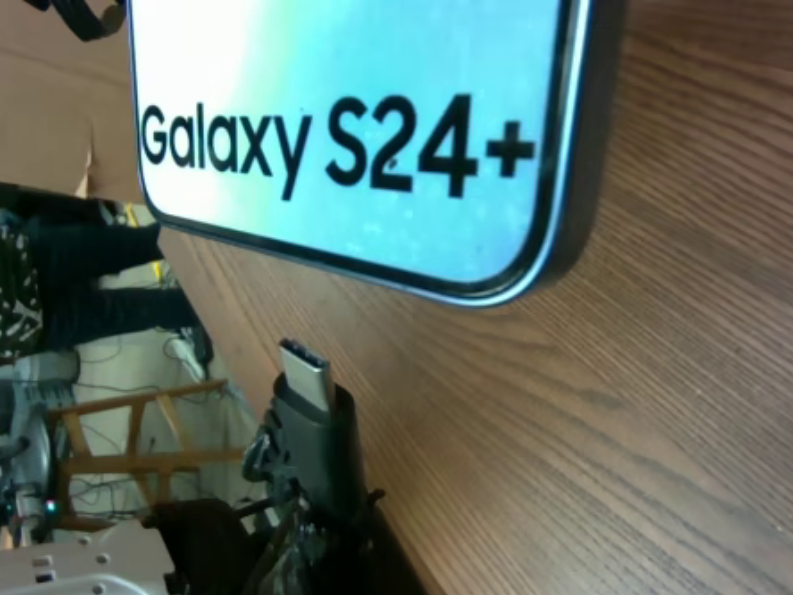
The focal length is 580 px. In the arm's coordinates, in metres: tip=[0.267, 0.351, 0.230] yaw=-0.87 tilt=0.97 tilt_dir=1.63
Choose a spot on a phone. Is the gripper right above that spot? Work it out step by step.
Phone: at (374, 133)
Going straight down, the gripper lands at: (770, 431)
Gap right in the picture ~ 0.033 m (measured in the arm's xy plane; from this camera angle, the point appears left of the landing spot)
Gap up in the picture ~ 0.051 m
Picture right, in the arm's axes = (cos(yaw), sin(yaw)) = (cos(-0.87), sin(-0.87)) = (0.645, -0.764)
Picture up, in the arm's axes = (-sin(yaw), cos(yaw)) = (0.764, 0.645)
Move = gap right * picture right + gap up * picture up = 0.033 * (0.645, -0.764) + 0.051 * (0.764, 0.645) = (0.060, 0.008) m
Goal = tip + move = (0.267, 0.351) + (0.060, 0.008) = (0.327, 0.359) m
Distance to move = sqrt(0.060**2 + 0.008**2) = 0.061 m
Lined up (within 0.02 m)? 0.061 >= 0.02, so no
